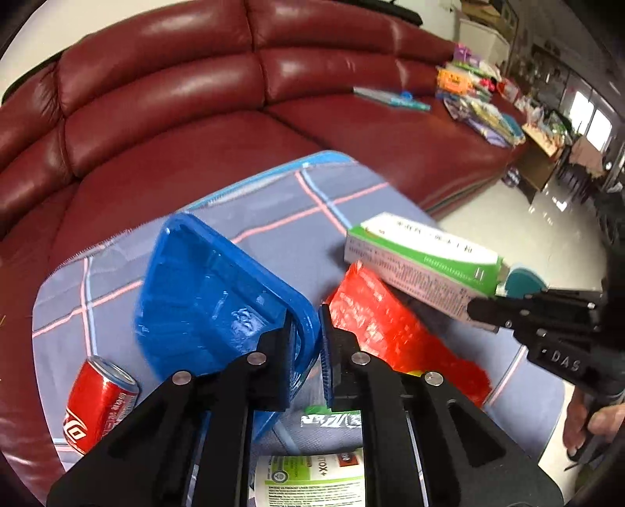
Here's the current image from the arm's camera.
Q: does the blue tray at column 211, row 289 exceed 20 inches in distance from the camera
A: No.
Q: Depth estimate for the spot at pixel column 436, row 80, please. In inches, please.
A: 37.8 inches.
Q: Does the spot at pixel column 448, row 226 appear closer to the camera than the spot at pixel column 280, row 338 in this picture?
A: No.
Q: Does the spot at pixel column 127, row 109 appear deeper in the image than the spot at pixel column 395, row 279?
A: Yes.
